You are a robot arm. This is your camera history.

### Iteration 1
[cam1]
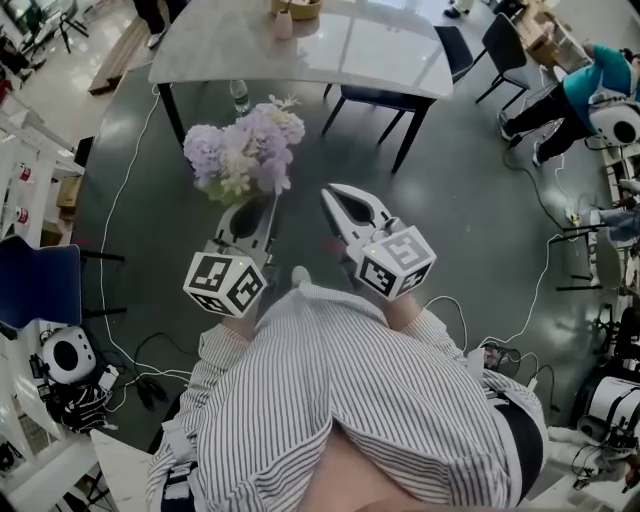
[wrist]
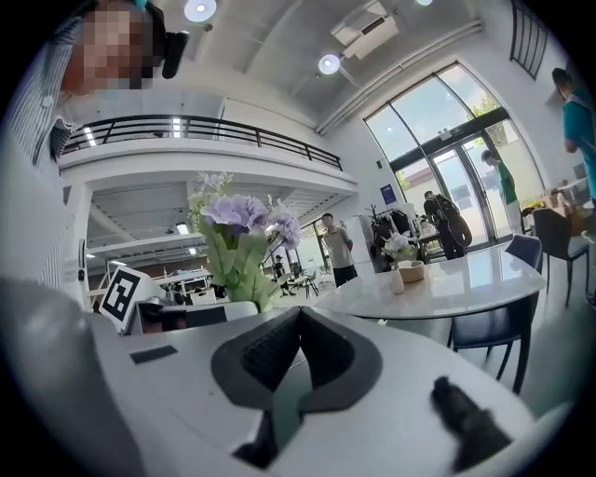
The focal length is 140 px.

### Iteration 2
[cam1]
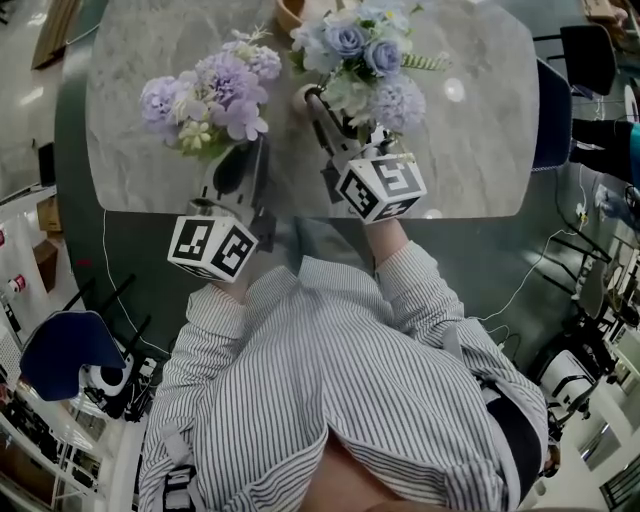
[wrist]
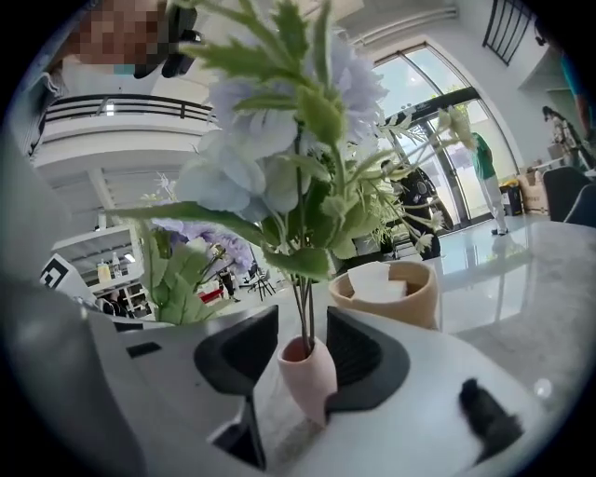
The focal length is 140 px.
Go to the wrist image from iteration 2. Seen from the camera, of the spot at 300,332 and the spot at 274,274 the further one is the spot at 274,274.
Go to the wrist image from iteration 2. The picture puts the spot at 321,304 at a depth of 0.4 metres.
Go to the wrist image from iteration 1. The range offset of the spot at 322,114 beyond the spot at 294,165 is 1.5 metres.
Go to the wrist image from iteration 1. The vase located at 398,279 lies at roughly 0.6 metres from the camera.
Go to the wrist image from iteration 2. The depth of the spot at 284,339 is 0.3 metres.
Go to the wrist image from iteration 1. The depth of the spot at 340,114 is 3.3 metres.
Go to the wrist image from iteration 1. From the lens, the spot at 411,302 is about 0.5 metres away.
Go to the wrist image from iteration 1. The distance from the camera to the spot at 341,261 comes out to 2.1 metres.
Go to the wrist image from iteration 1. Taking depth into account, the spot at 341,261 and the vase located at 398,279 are 1.5 metres apart.
